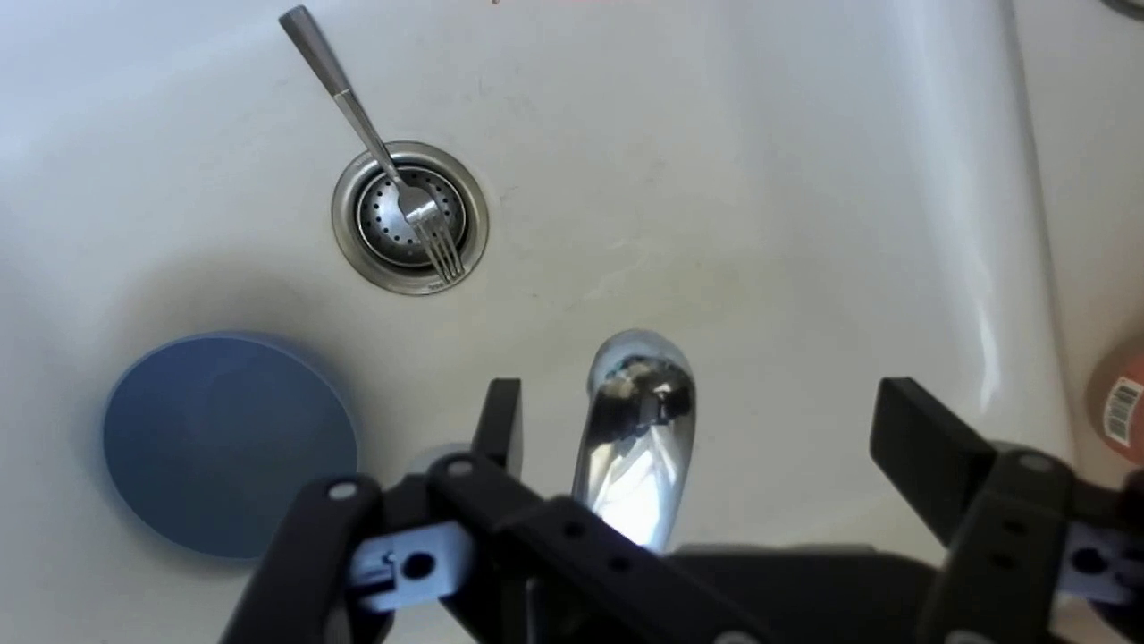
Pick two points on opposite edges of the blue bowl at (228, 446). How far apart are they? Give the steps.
True size ~ 16.2 cm
Edges: (137, 514), (305, 363)
Size in the image = sqrt((305 - 137)**2 + (514 - 363)**2) = 226 px
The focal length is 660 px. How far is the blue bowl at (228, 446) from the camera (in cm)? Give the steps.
Depth = focal length * true size / size in the image = 660 * 16.2 / 226 = 47.3 cm
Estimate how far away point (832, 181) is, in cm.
45.5
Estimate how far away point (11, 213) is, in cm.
44.6
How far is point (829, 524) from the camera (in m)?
0.551
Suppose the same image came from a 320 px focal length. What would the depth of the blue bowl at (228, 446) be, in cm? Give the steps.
Depth = focal length * true size / size in the image = 320 * 16.2 / 226 = 22.9 cm
